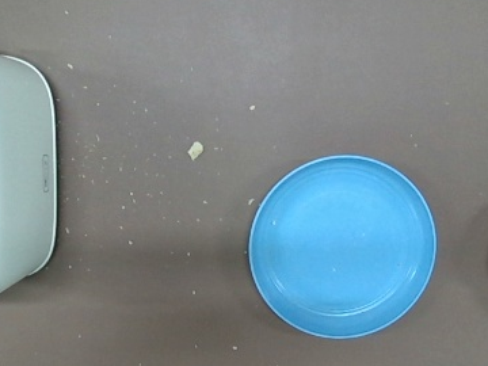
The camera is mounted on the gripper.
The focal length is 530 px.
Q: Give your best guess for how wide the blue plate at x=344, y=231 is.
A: approximately 7.7 in
